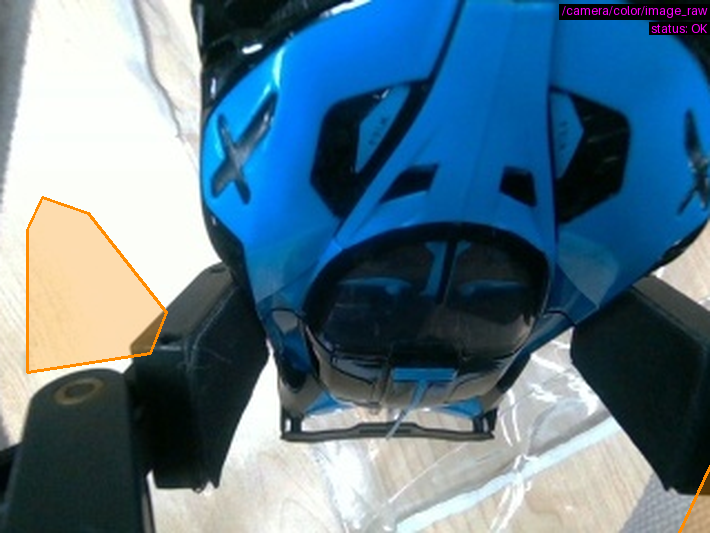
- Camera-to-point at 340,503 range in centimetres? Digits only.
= 25.6
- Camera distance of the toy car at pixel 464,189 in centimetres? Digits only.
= 5.6
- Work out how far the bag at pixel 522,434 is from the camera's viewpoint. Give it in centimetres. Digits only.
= 26.2
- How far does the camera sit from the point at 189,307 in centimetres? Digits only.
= 8.0
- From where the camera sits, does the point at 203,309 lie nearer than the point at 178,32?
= yes
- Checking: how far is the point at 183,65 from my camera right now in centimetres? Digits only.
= 25.3
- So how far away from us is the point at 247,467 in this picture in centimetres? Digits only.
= 25.3
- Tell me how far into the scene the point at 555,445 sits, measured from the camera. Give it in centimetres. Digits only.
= 26.3
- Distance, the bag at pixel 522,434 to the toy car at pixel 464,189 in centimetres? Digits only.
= 24.3
